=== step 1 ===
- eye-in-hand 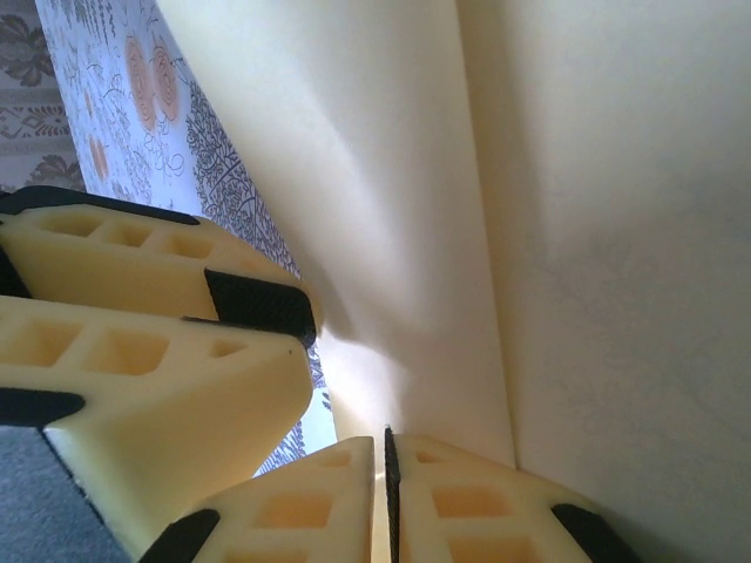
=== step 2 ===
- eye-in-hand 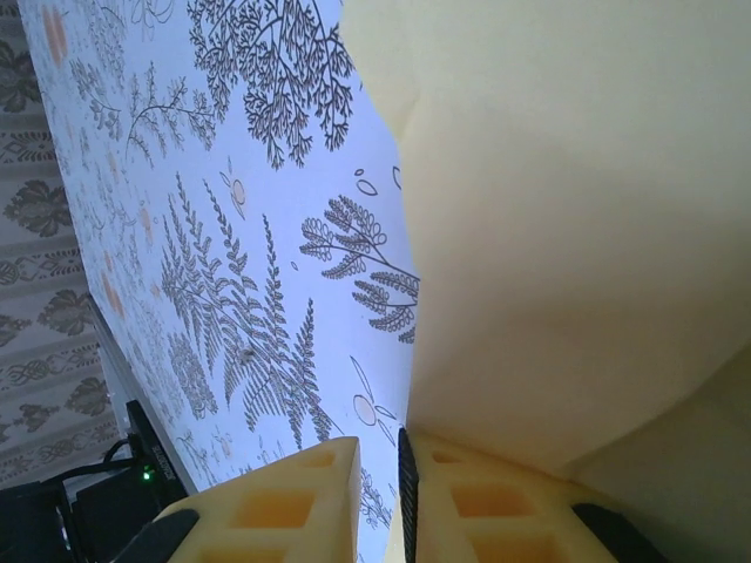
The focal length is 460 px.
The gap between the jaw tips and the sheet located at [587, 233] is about 0.06 m.
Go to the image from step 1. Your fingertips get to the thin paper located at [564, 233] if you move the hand 0.02 m to the right, 0.05 m up and 0.02 m back.
